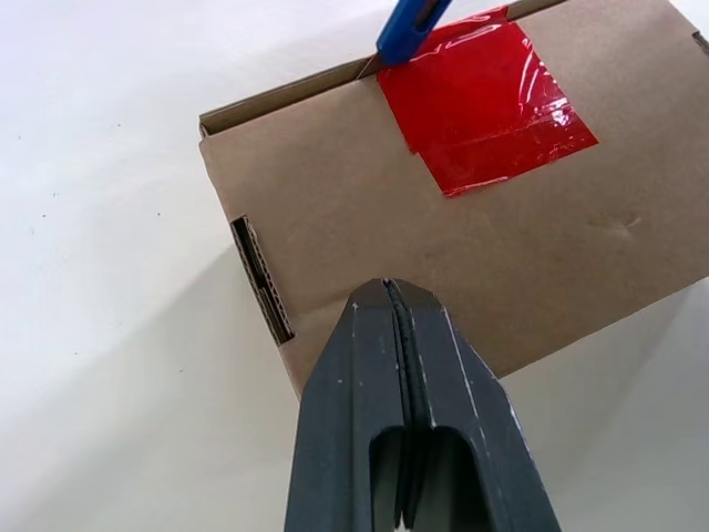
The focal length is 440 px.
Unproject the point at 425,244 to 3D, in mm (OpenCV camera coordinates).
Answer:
(17, -6, 105)

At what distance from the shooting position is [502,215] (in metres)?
0.11

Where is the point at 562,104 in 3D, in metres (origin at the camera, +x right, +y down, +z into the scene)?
(0.056, -0.044, 0.116)

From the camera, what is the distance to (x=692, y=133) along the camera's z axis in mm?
114

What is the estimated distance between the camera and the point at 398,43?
0.11 meters

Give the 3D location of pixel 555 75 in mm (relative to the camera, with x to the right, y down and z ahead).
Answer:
(56, -53, 120)

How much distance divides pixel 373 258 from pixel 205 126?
0.190 feet

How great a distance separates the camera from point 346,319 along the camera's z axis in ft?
0.28

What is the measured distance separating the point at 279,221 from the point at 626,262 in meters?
0.08

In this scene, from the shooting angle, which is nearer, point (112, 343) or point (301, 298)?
point (301, 298)

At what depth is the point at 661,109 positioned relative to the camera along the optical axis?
0.382ft

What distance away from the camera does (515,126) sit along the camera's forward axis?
11.4 centimetres

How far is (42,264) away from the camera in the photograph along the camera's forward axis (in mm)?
153

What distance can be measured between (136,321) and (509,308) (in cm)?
11.6

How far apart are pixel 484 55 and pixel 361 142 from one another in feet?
0.15

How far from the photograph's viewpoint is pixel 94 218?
0.16 metres

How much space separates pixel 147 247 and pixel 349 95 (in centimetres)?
8.8

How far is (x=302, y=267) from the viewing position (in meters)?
0.10

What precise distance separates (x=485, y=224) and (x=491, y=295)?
0.059ft

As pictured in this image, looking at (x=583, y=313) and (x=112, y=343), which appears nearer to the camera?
(x=583, y=313)
